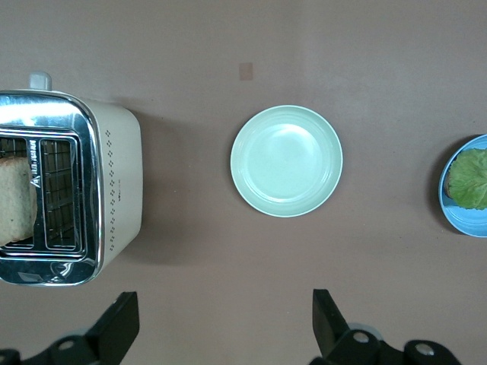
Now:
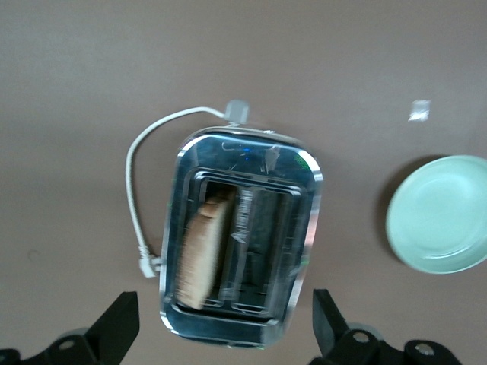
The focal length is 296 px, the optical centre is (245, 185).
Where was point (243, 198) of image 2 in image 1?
[30, 147]
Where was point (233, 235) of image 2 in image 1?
[31, 181]
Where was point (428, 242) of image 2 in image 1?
[278, 190]
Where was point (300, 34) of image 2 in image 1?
[125, 17]
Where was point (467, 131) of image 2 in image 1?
[292, 84]
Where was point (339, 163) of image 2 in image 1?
[183, 126]
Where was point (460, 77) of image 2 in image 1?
[274, 37]
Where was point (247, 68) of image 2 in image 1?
[85, 52]
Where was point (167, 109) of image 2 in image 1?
hidden
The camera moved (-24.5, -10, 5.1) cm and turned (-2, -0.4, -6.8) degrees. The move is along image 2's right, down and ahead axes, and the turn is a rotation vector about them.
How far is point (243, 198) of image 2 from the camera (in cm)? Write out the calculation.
Match in image 1: (30, 147)
Lens distortion: small
Corrected for the turn = (30, 147) rotated by (2, 0.4, 6.8) degrees = (38, 112)
Shift in x = 38 - 243 = -205 px
Pixels from centre = 38 - 245 = -207 px
Depth = (focal length * move right - pixels from centre * move ahead) / shift = (296 * (-24.5) - (-207) * 5.1) / (-205) = (-7252 - (-1055.7)) / (-205) = -6196.3 / (-205) = 30.2 cm
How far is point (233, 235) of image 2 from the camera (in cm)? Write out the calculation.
Match in image 1: (31, 181)
Lens distortion: small
Corrected for the turn = (31, 181) rotated by (2, 0.4, 6.8) degrees = (36, 146)
Shift in x = 36 - 233 = -197 px
Pixels from centre = 36 - 245 = -209 px
Depth = (focal length * move right - pixels from centre * move ahead) / shift = (296 * (-24.5) - (-209) * 5.1) / (-197) = (-7252 - (-1065.9)) / (-197) = -6186.1 / (-197) = 31.4 cm
